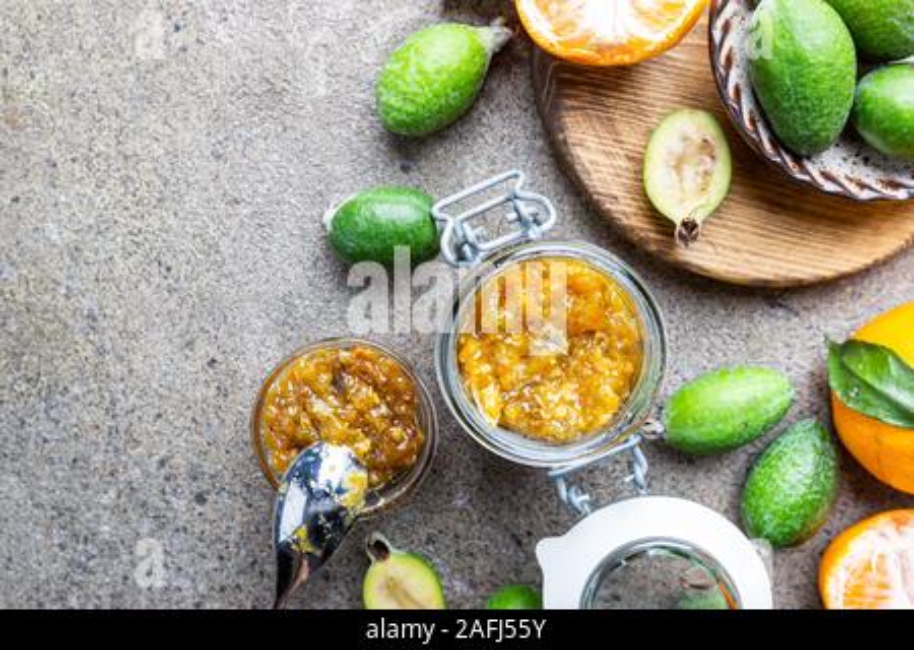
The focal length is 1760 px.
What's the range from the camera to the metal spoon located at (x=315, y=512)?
Approximately 25.8 inches.
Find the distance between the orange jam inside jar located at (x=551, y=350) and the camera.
Approximately 25.7 inches.
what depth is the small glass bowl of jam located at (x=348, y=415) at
Approximately 26.5 inches.
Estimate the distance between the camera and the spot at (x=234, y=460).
Approximately 28.0 inches.
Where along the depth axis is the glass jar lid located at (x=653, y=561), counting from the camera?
Approximately 26.1 inches.
